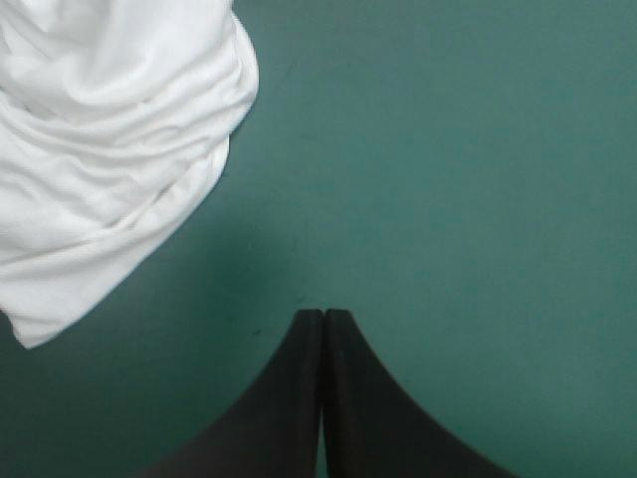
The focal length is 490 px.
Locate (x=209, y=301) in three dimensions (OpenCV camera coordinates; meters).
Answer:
(-0.064, 0.051, 0.291)

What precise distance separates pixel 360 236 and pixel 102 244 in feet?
0.491

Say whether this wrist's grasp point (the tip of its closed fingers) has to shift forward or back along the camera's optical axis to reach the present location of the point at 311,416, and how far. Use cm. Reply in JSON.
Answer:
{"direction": "back", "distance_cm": 4.7}

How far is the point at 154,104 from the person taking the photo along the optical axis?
0.260 metres

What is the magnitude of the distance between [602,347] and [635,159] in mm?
132

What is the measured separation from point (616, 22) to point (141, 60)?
32.1 centimetres

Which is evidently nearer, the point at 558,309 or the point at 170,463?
the point at 170,463

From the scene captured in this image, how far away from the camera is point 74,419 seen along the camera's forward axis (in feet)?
0.906

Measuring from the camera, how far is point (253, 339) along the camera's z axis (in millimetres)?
295

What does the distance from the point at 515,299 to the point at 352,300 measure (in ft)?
0.361

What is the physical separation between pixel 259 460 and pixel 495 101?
31.5cm

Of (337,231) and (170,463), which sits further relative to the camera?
(337,231)

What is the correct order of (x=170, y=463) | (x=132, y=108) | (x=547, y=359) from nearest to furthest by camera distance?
(x=170, y=463) < (x=132, y=108) < (x=547, y=359)

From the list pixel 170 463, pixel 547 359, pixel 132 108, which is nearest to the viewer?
pixel 170 463

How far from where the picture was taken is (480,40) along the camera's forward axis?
0.330m

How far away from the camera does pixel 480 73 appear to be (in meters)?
0.329

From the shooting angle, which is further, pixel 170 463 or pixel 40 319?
pixel 40 319

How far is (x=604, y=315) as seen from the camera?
13.30 inches

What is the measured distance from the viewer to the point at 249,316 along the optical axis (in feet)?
0.969

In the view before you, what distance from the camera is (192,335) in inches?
11.38

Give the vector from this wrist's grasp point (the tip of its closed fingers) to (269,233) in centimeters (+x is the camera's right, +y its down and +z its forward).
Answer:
(-3.1, -2.1, 17.7)

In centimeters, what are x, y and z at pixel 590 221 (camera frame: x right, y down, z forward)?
(18.7, 0.4, 33.9)

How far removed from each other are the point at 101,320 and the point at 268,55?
18.4cm

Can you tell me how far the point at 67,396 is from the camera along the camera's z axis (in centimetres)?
27.6

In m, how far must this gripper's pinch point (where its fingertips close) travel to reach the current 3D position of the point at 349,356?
0.029

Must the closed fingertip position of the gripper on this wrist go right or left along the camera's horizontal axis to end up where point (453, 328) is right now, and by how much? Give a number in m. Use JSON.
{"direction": "right", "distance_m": 0.086}

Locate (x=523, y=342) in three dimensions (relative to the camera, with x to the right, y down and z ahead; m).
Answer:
(0.135, 0.083, 0.326)
